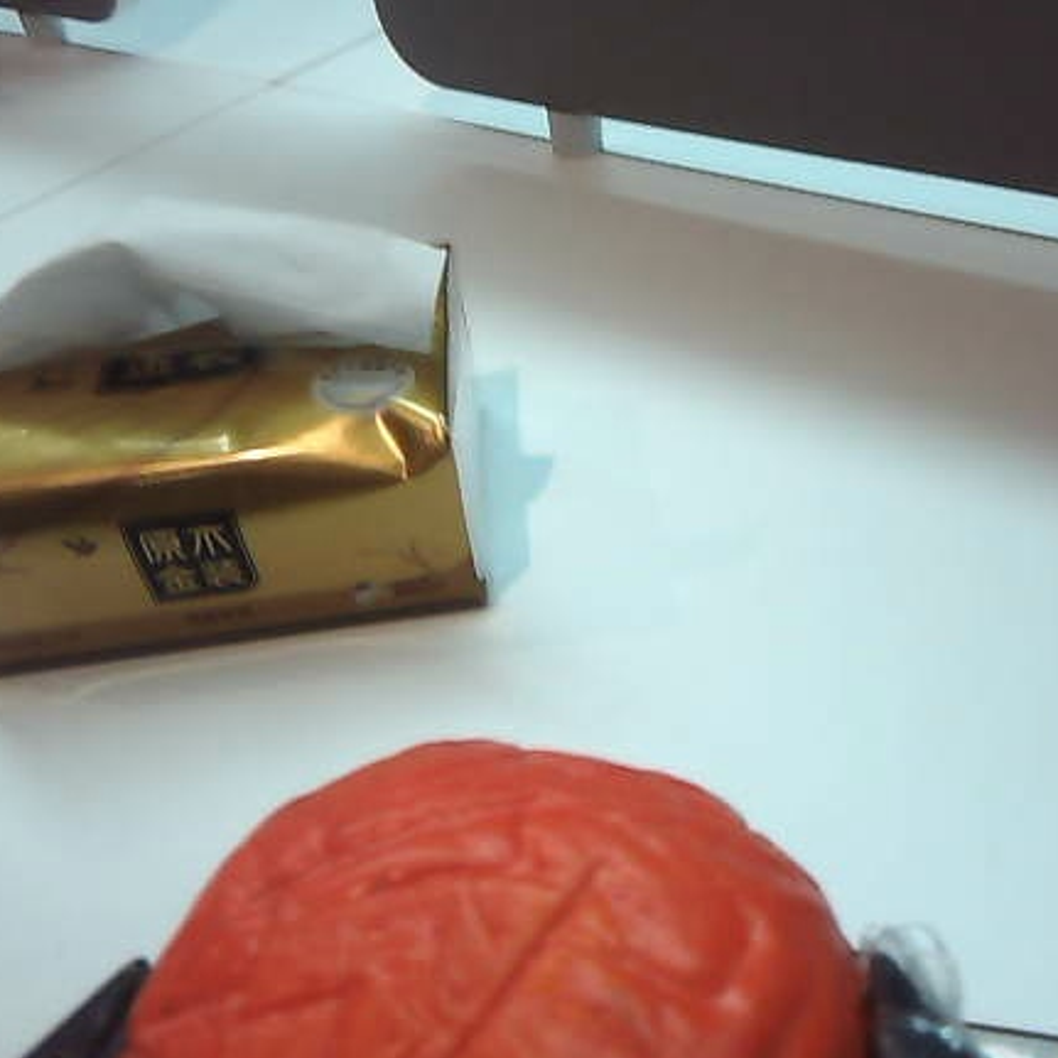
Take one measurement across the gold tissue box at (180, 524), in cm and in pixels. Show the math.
True span ≈ 7.7 cm
Edges: (155, 339), (197, 640)
Span in the image = √((197 - 155)² + (640 - 339)²) = 304 px
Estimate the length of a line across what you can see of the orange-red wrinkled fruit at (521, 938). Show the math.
True span ≈ 5.6 cm
Edges: (175, 938), (843, 938)
Span in the image = 843 - 175 = 668 px
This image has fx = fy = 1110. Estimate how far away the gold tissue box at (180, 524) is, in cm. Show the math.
Depth = focal length × true span / span in the image = 1110 × 7.7 / 304 = 28.1 cm
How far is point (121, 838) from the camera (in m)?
0.251
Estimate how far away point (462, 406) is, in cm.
30.1
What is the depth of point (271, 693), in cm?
28.0
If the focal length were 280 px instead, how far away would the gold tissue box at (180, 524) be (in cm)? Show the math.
Depth = focal length × true span / span in the image = 280 × 7.7 / 304 = 7.1 cm
